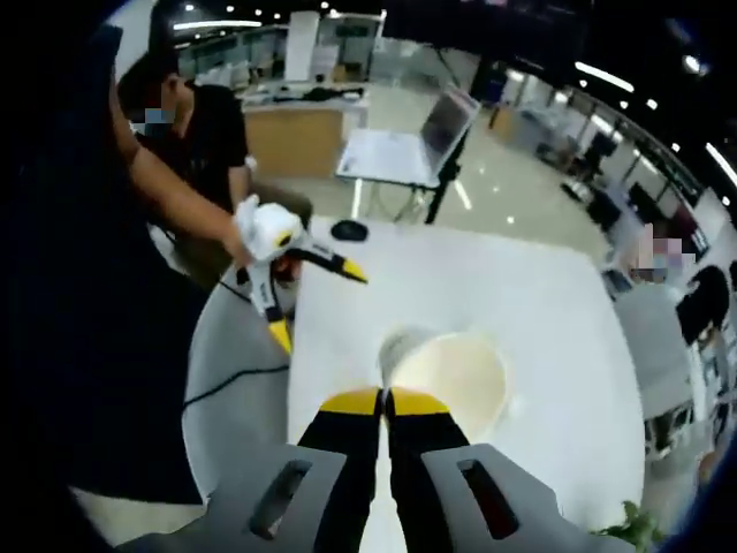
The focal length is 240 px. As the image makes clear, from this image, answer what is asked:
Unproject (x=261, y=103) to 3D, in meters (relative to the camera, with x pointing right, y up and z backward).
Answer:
(-0.937, 1.401, -1.384)

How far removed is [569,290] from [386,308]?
67.4 cm

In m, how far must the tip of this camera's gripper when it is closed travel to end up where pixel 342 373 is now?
0.34

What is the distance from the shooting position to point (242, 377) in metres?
0.33

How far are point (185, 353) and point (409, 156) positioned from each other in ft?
2.38

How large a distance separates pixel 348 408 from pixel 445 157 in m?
0.57

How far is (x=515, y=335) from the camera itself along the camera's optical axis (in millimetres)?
540

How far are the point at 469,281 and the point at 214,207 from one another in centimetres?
59.7

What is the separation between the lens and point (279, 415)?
1.237ft

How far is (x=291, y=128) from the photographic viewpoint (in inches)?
60.98

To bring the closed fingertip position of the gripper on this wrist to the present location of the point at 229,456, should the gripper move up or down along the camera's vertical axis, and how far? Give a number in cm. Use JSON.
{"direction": "down", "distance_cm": 20.8}

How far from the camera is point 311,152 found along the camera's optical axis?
1.75 m

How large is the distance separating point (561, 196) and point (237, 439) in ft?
15.57

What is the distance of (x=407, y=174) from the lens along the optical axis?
600mm

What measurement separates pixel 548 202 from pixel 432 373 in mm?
3917

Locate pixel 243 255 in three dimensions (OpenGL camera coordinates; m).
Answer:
(-0.187, 0.034, -0.295)

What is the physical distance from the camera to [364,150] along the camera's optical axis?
0.65 metres

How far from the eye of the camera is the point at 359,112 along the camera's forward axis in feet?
4.83

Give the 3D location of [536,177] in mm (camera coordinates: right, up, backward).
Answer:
(2676, 1762, -3326)

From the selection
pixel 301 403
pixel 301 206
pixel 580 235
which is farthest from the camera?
pixel 580 235

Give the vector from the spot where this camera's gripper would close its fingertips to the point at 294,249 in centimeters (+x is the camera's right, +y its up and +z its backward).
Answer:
(-13.6, 10.0, -20.8)

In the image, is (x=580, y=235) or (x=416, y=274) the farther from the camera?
(x=580, y=235)

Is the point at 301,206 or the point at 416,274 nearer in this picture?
the point at 416,274

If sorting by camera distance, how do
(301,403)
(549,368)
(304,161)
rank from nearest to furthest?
(301,403) < (549,368) < (304,161)

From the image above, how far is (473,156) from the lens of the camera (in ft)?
10.55

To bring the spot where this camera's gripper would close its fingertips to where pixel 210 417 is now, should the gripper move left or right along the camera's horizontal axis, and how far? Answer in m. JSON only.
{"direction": "left", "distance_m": 0.252}

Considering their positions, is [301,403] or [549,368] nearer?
[301,403]
